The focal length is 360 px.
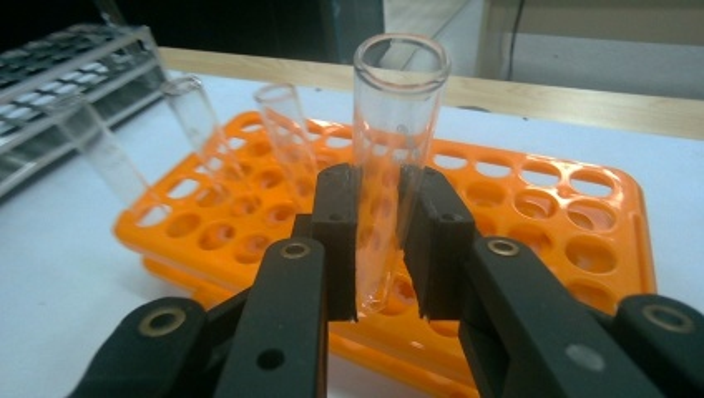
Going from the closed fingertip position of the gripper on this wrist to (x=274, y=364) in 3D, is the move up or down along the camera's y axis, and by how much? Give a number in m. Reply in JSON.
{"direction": "down", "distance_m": 0.017}

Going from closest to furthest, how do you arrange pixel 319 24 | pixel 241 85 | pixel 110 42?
pixel 110 42, pixel 241 85, pixel 319 24

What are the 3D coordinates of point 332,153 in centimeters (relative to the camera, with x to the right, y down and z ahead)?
(-1.1, -2.7, 21.3)

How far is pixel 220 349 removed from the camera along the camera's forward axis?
6.4cm

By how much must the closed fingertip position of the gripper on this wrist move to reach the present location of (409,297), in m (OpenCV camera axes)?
(0.014, 0.032, 0.029)

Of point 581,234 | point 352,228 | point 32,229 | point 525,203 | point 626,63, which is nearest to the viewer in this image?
point 352,228

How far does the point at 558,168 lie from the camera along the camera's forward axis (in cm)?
18.3

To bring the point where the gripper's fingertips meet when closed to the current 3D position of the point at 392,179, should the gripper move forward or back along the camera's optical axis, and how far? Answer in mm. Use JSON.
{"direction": "back", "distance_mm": 35}

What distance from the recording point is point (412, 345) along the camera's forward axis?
5.05 inches

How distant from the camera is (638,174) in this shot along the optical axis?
0.781ft

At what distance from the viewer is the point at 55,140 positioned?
0.319 meters

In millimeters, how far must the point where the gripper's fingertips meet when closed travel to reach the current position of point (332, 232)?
36

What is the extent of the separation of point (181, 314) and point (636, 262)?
0.521 feet

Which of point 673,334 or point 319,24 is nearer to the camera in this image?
point 673,334

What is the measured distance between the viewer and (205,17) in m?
1.238

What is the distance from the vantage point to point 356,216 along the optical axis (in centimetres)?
8.1

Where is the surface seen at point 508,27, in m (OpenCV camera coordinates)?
(0.571, -0.622, 1.300)

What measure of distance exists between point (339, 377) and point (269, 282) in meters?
0.124

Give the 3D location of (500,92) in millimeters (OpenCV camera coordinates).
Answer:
(155, -111, 374)

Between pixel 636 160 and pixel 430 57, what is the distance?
0.259m

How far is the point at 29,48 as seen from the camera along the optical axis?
35.2 centimetres

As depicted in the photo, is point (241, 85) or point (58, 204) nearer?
point (58, 204)

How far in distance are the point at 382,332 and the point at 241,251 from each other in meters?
0.075

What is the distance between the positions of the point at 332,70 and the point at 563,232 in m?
0.372

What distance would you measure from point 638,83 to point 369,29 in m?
1.252

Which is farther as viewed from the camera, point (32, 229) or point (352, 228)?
point (32, 229)

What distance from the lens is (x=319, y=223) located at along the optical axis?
0.259 feet
